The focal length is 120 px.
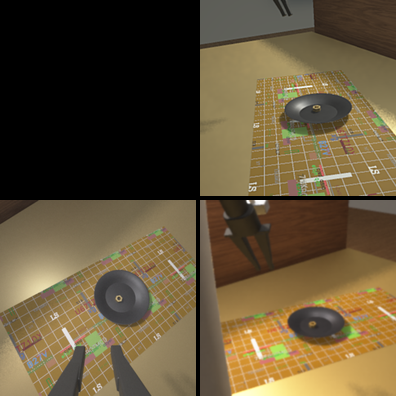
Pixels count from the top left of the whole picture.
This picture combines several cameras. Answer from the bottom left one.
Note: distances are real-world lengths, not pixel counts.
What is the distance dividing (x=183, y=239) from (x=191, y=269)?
0.469ft

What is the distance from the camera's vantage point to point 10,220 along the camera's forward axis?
429 mm

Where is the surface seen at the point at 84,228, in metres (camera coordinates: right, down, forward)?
(-0.052, -0.268, 0.461)

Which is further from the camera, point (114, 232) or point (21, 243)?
point (114, 232)

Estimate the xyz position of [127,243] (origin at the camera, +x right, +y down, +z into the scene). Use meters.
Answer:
(0.116, -0.210, 0.466)

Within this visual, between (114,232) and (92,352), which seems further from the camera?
(114,232)

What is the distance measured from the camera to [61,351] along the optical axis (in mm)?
333

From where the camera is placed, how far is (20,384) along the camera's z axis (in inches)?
11.89

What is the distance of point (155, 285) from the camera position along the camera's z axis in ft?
1.404

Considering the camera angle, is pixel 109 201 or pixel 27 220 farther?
pixel 109 201

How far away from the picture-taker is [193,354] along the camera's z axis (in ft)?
1.239

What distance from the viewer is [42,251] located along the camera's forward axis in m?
0.411

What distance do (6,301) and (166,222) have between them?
684 mm

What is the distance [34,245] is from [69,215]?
18.4cm

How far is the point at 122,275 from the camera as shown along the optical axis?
407 millimetres

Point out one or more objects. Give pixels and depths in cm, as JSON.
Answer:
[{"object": "nut", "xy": [120, 297], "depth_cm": 39.0}, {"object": "plate", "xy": [129, 294], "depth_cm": 40.2}]

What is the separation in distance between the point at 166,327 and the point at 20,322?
0.444 meters

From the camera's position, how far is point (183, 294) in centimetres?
43.3
